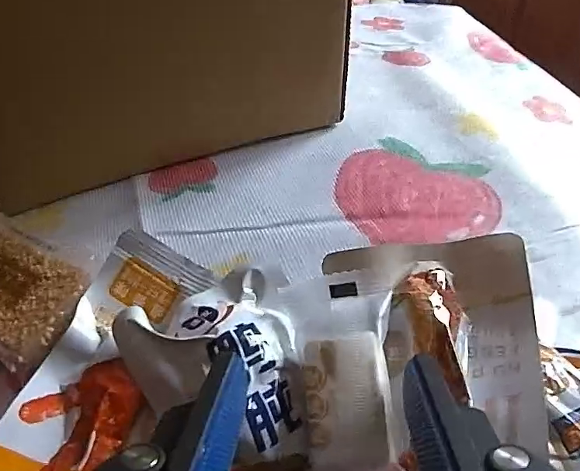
The depth of the spot at <272, 56> is 21.0 cm.
The white packet located at <342, 413> and the cardboard box located at <58, 87> are 16.9 cm apart.
A straight line from the spot at <40, 92> to the spot at <405, 170> would be 17.1 cm long.
Of the cardboard box located at <58, 87> and the spot at <405, 170>, the one with the larger depth is the spot at <405, 170>.
Of the two, the spot at <73, 112> and the white packet located at <342, 413>, the farther is the spot at <73, 112>.
The distance of the spot at <210, 39> from the spot at <203, 105> is about 3.3 cm.
In this photo, of the spot at <40, 92> and the spot at <203, 105>, the one closer to the camera is the spot at <40, 92>.
